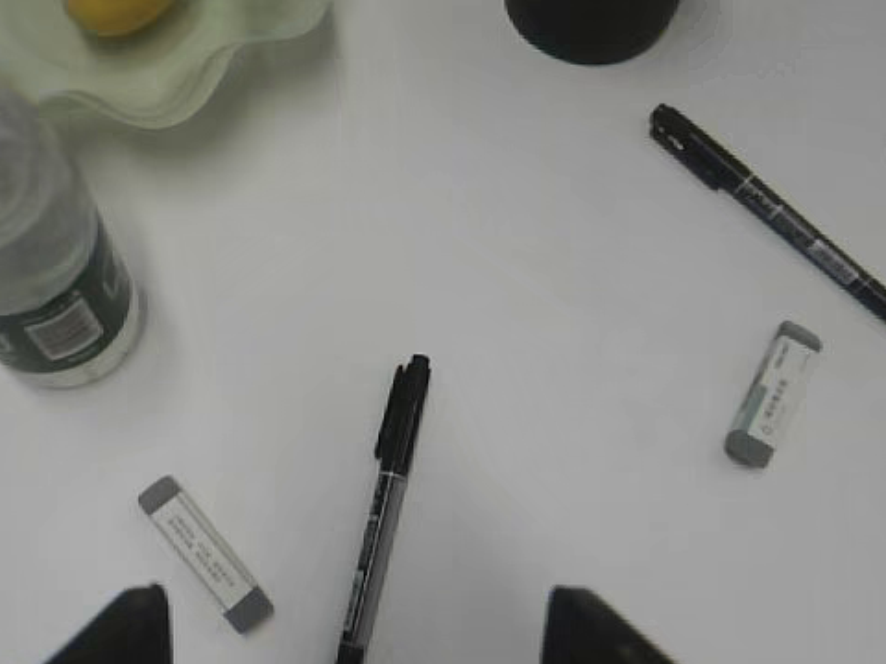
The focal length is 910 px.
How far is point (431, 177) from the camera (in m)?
0.386
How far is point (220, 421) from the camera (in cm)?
35.4
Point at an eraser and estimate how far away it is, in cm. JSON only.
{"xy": [168, 506], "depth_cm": 33.5}
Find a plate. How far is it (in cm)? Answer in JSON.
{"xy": [152, 78], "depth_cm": 38.6}
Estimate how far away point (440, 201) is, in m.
0.382
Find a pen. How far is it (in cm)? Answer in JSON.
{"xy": [410, 388], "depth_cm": 34.9}
